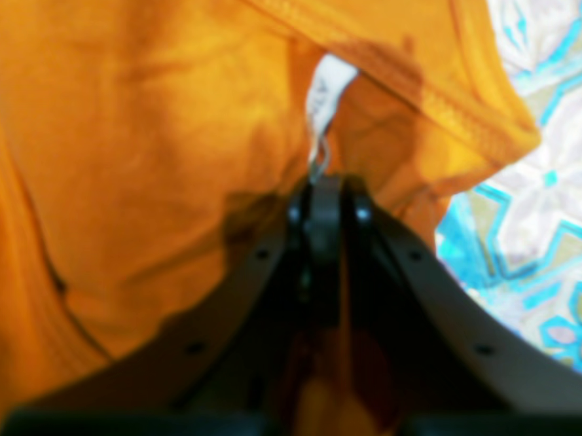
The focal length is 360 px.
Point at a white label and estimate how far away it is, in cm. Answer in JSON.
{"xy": [334, 76], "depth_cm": 12.3}
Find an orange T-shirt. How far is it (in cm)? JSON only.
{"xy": [130, 145], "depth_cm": 11.2}
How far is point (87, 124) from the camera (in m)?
0.108
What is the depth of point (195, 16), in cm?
11.2
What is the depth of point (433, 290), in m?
0.073
